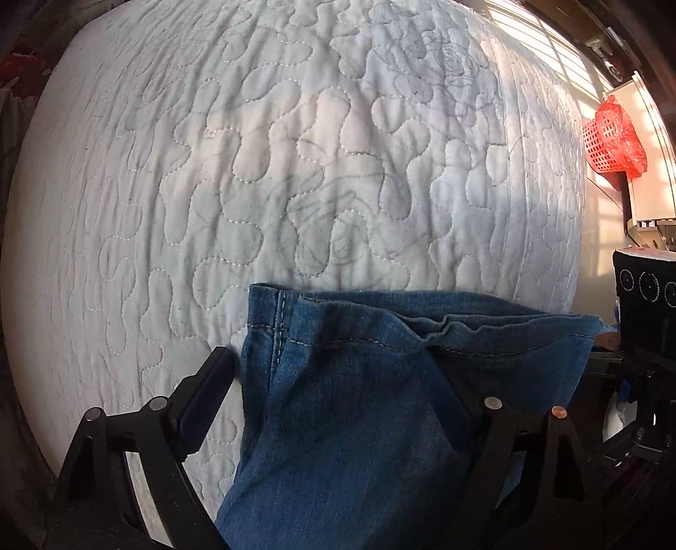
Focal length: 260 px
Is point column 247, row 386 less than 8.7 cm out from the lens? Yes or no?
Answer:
no
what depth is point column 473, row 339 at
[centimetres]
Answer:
14.1
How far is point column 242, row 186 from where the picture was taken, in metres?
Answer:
0.147
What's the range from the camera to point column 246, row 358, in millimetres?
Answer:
147
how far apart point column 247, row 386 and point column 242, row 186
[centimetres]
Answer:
12.3
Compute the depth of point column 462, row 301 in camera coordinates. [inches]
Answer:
5.9
